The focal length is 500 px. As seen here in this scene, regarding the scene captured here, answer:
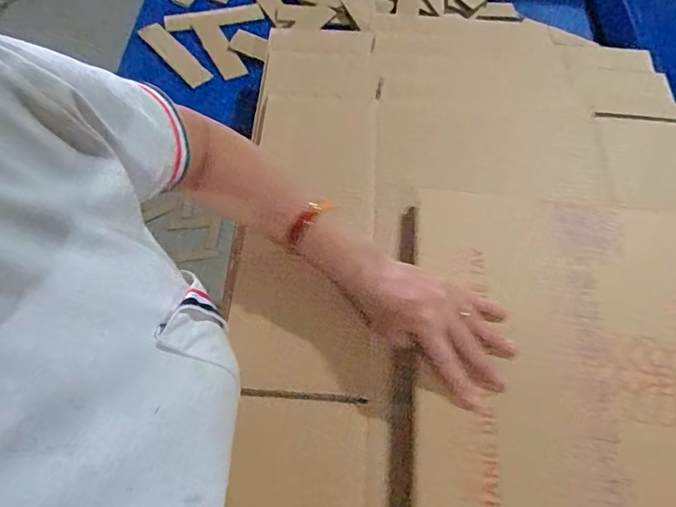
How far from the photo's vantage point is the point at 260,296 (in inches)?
19.14

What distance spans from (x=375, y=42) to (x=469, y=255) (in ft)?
1.236

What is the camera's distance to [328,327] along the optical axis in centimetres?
48.0

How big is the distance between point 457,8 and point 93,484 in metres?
0.860

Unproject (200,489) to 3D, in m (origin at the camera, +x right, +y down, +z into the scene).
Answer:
(-0.082, 0.140, 0.297)

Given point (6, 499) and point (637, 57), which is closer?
point (6, 499)

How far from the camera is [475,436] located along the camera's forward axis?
0.409 m

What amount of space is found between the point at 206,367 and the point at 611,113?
1.946 ft

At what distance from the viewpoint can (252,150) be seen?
47.3 centimetres

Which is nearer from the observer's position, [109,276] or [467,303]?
[109,276]

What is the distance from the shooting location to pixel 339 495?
42.6cm

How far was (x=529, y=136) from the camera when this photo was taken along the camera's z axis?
0.599 meters

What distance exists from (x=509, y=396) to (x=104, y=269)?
33.3 cm

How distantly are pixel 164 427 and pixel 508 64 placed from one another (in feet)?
2.053

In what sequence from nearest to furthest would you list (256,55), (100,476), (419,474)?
(100,476) < (419,474) < (256,55)

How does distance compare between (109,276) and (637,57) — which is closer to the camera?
(109,276)

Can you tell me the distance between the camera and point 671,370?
17.44 inches

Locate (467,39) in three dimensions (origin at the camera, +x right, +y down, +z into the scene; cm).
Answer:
(18.6, -30.7, 72.0)

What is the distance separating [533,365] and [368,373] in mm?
145

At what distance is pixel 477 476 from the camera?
39.4 cm

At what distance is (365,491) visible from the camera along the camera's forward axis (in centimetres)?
42.0

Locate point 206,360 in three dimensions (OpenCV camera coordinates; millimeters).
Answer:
(-82, 67, 314)

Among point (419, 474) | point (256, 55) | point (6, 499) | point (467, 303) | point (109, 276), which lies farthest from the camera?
point (256, 55)
